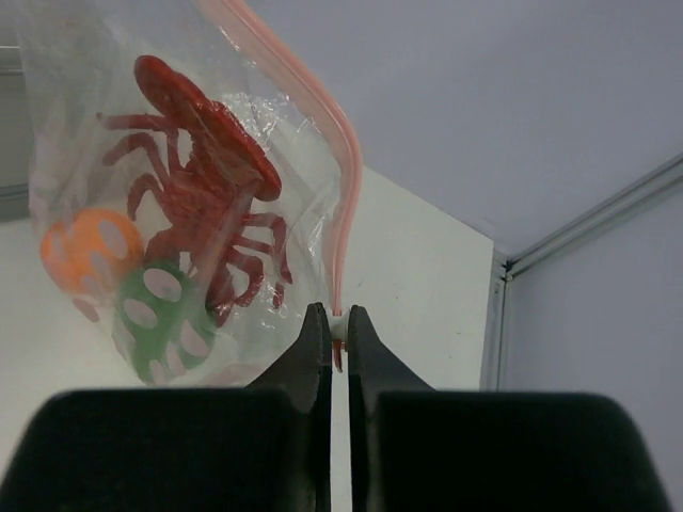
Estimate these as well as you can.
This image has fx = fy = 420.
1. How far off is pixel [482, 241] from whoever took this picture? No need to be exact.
757 millimetres.
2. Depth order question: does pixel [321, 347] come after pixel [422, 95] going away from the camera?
No.
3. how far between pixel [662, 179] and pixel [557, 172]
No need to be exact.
131 millimetres.
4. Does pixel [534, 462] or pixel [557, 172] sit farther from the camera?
Pixel [557, 172].
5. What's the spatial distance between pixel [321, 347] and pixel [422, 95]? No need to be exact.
560 millimetres.
